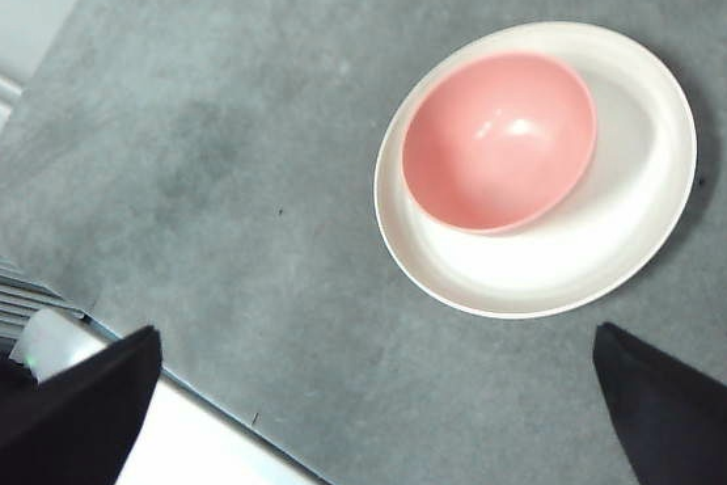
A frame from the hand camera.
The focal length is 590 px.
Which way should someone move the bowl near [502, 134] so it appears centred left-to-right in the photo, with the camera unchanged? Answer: Left.
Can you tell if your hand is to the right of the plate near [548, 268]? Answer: No.
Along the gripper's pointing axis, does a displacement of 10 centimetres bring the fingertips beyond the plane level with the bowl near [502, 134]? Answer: No.
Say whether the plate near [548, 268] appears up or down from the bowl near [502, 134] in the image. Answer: Down.
